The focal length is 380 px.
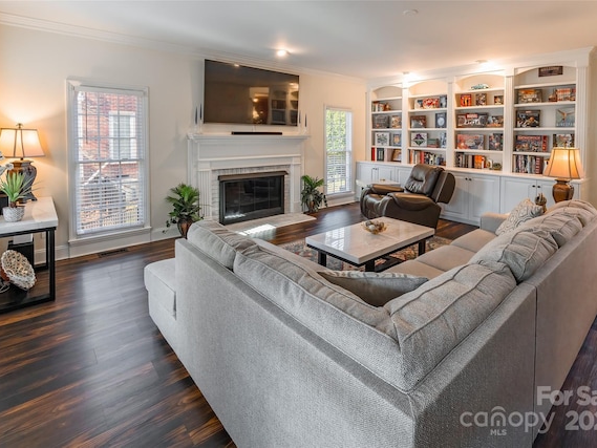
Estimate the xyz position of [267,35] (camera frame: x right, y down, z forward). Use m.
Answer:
(-0.37, -2.24, 4.50)

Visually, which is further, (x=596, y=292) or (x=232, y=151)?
(x=232, y=151)

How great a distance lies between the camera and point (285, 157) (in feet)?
21.5

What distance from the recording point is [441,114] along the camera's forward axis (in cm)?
679

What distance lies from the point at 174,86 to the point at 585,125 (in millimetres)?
5546

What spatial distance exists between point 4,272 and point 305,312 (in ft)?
10.8

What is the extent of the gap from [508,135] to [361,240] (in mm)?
3744

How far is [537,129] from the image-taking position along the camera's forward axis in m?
5.53

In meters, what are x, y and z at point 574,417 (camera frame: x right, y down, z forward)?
(1.41, 0.99, 1.90)

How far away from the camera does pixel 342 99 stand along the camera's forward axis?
7399 mm

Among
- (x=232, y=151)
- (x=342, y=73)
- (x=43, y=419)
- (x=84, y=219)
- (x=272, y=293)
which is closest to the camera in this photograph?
(x=272, y=293)

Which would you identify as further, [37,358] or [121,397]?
[37,358]

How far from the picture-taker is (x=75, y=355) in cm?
250

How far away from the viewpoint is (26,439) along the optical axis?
1.82 m

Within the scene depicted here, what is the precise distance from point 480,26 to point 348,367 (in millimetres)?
4352

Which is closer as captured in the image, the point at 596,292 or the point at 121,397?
the point at 121,397

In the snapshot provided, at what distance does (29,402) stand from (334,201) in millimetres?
6131

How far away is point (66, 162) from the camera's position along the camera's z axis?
4381mm

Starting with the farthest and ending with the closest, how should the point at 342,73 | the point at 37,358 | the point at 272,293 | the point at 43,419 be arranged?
the point at 342,73 > the point at 37,358 > the point at 43,419 > the point at 272,293

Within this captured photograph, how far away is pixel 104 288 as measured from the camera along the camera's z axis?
11.8ft

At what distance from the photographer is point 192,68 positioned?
524cm

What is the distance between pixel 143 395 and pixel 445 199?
4984mm

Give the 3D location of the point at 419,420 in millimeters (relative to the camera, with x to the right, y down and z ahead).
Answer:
(275, 446, 854)
